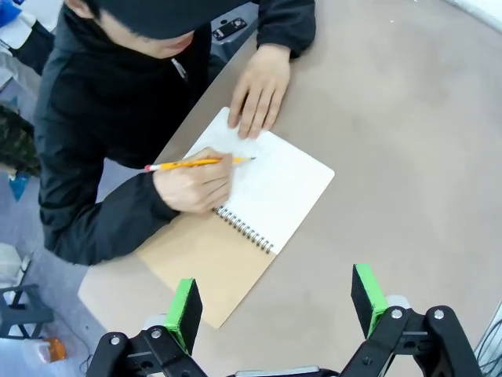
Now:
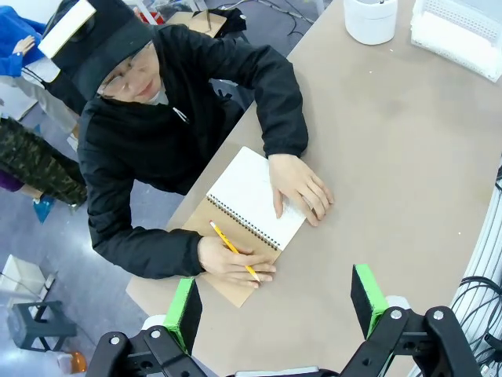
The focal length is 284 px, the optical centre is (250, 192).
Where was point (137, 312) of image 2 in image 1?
hidden
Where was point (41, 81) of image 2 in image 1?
[9, 48]
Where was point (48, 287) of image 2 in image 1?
[24, 270]
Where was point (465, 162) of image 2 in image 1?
out of view
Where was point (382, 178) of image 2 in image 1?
[414, 157]
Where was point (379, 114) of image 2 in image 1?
[406, 72]
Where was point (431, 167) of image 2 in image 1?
[472, 147]
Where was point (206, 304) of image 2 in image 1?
hidden
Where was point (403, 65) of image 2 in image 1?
[431, 18]
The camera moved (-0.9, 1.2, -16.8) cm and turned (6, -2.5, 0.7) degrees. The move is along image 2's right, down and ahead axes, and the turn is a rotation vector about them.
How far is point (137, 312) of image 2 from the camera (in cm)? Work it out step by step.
In image 1: hidden, so can't triangulate
Depth: about 149.9 cm
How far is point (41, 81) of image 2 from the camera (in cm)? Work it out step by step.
In image 1: (9, 48)
Lens distortion: too large to triangulate
Depth: about 119.3 cm
